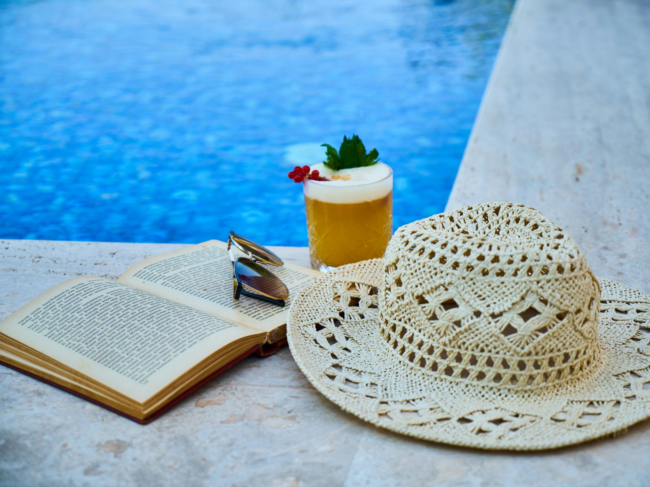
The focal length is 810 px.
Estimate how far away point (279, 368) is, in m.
0.726
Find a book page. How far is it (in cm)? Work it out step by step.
Location: (214, 284)
Opposite edges: (129, 268), (293, 299)
Apparent size = √((293 - 129)² + (299 - 268)²) = 167 px
Real size ≈ 16.8 cm
Depth = focal length · real size / apparent size = 810 · 16.8 / 167 = 81.5 cm
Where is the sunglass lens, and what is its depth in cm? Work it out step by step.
Location: (260, 279)
Opposite edges: (236, 264), (288, 295)
Apparent size = √((288 - 236)² + (295 - 264)²) = 61 px
Real size ≈ 6.0 cm
Depth = focal length · real size / apparent size = 810 · 6.0 / 61 = 79.7 cm
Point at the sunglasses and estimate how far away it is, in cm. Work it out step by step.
Location: (255, 272)
Opposite edges: (229, 231), (278, 305)
Apparent size = √((278 - 229)² + (305 - 231)²) = 89 px
Real size ≈ 8.6 cm
Depth = focal length · real size / apparent size = 810 · 8.6 / 89 = 78.3 cm
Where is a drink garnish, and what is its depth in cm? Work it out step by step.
Location: (349, 155)
Opposite edges: (327, 156), (378, 153)
Apparent size = √((378 - 327)² + (156 - 153)²) = 51 px
Real size ≈ 5.4 cm
Depth = focal length · real size / apparent size = 810 · 5.4 / 51 = 85.8 cm
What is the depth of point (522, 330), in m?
0.614
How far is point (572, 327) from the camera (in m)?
0.628
